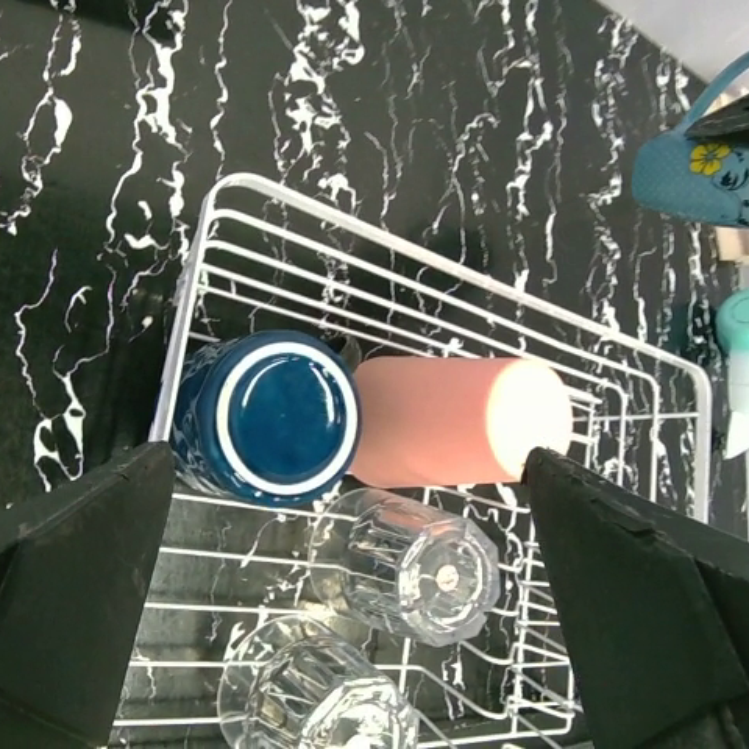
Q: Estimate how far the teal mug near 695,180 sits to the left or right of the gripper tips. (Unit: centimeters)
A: 23.0 centimeters to the right
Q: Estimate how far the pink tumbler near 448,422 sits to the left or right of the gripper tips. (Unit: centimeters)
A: 4.6 centimeters to the right
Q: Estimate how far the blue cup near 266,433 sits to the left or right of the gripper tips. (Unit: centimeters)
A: 4.1 centimeters to the left
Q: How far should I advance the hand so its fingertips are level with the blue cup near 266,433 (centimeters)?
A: 7.9 centimeters
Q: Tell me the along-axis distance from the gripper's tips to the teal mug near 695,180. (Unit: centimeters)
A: 29.2 centimeters
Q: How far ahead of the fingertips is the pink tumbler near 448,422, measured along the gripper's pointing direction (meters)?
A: 0.099 meters
